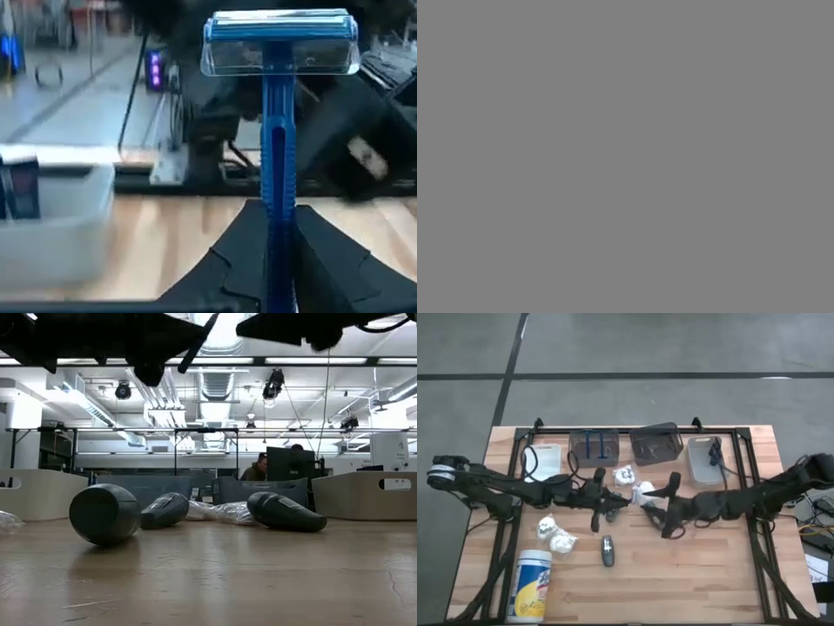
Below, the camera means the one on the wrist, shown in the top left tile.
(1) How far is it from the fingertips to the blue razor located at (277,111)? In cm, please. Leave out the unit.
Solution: 3.1
